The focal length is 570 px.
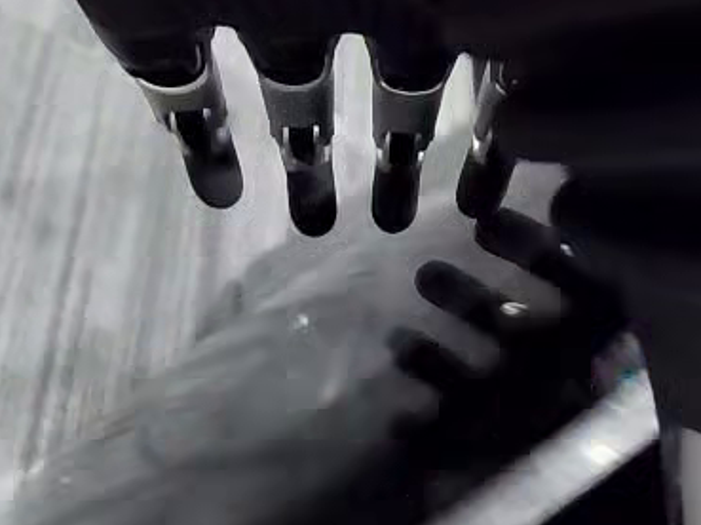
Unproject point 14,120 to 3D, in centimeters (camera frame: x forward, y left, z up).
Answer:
(65.2, 34.2, 14.3)

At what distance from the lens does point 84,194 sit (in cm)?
66.9

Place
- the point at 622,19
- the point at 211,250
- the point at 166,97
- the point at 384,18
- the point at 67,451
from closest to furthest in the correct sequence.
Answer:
the point at 622,19 → the point at 384,18 → the point at 166,97 → the point at 67,451 → the point at 211,250

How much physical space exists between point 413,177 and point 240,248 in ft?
2.04

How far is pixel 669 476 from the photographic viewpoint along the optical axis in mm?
67

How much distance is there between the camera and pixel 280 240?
0.80 meters

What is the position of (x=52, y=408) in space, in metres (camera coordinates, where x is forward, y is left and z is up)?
(0.571, 0.278, -0.139)

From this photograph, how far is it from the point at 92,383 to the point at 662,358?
0.62m

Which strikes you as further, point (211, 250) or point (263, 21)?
point (211, 250)

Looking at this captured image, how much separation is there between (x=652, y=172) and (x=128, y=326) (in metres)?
0.66

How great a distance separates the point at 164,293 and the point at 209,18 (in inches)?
25.08

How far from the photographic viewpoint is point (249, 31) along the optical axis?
0.08 m

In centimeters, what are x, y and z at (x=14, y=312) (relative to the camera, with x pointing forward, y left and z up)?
(58.3, 31.4, -5.0)

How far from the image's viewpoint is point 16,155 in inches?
25.19

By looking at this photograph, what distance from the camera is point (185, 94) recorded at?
0.421 feet

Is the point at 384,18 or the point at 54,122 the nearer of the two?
the point at 384,18

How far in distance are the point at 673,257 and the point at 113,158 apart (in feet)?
2.39

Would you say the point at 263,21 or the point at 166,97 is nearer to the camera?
the point at 263,21

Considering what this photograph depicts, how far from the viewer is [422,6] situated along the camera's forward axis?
0.206 feet

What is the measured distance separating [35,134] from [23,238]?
121 mm

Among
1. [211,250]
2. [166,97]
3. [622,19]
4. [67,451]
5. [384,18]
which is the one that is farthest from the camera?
[211,250]

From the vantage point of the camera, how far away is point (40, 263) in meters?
0.61

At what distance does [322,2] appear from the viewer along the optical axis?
0.07m
